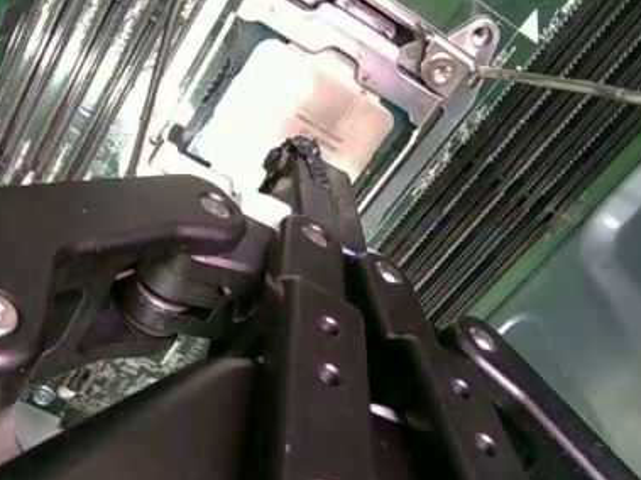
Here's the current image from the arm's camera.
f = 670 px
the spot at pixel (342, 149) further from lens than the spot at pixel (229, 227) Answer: yes
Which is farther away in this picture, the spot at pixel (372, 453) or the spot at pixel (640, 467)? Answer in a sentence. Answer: The farther one is the spot at pixel (640, 467).
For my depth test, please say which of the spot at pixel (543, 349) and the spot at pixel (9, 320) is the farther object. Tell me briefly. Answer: Farther: the spot at pixel (543, 349)
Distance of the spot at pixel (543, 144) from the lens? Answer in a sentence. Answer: I'd estimate 7.8 in.
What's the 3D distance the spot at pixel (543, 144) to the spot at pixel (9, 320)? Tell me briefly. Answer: Straight line: 6.5 in.
